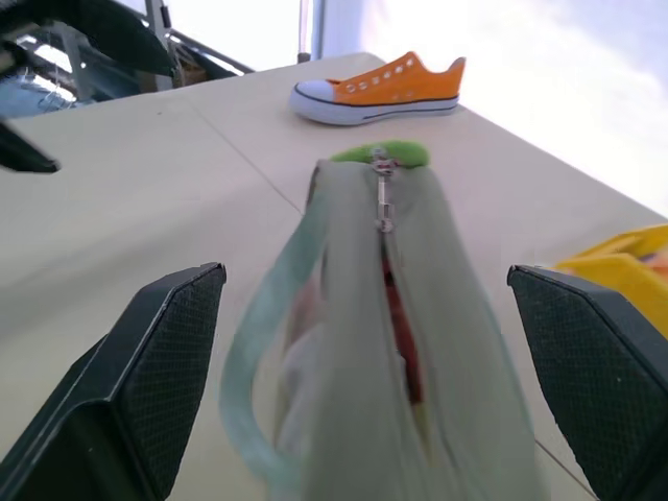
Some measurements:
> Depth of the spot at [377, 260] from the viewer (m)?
0.187 metres.
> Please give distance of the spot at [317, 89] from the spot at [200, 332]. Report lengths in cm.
Best guess: 55.5 centimetres.
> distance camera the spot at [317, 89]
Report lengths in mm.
The depth is 583 millimetres.
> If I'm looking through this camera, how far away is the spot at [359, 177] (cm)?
It's about 22.7 centimetres away.
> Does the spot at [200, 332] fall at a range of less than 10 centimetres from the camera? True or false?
true
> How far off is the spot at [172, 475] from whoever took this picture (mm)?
Roughly 69 millimetres.
